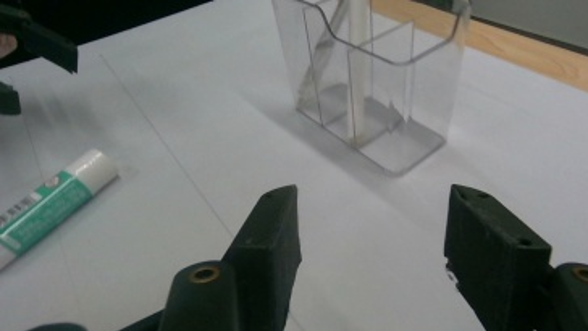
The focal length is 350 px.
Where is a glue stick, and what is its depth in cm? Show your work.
Position in the image: (55, 199)
Edge pixels: (36, 189), (61, 222)
Apparent span = √((61 - 36)² + (222 - 189)²) = 41 px
Real span ≈ 2.6 cm
Depth = focal length · real span / apparent span = 350 · 2.6 / 41 = 22.2 cm
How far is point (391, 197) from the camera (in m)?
0.234
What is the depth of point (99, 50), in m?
0.433
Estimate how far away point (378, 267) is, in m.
0.200
